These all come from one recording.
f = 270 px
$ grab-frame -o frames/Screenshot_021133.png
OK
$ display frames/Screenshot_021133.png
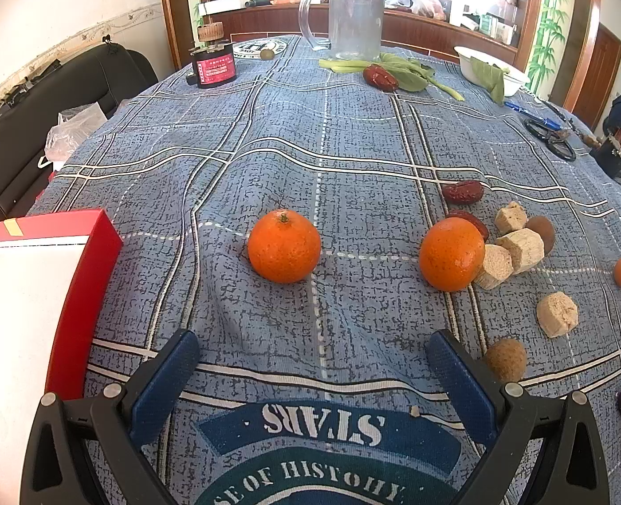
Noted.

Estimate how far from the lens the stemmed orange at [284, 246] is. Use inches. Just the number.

4.4

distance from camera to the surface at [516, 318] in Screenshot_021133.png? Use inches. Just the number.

4.5

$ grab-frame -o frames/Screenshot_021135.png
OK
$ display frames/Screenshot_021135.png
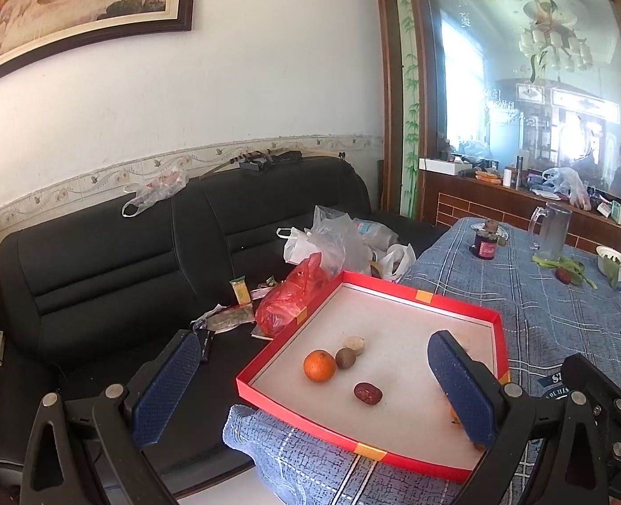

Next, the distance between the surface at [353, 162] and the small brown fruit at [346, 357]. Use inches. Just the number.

63.8

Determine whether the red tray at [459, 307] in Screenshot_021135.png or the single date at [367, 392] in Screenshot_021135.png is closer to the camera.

single date

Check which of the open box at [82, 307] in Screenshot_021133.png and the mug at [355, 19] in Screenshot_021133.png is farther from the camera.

mug

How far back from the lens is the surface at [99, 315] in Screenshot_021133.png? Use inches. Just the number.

4.5

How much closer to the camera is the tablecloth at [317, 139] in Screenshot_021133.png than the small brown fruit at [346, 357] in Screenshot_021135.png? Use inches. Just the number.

2.7

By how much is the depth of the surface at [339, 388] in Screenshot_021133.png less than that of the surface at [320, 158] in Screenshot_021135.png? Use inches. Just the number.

50.4

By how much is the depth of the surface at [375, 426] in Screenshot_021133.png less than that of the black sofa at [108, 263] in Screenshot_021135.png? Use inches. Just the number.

26.7

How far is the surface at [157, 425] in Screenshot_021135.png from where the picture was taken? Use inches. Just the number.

2.5

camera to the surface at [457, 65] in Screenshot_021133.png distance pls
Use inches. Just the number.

16.3

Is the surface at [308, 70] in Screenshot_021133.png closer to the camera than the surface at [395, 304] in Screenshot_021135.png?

Yes

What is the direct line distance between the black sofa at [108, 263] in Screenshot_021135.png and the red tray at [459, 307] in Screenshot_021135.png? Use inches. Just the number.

39.3

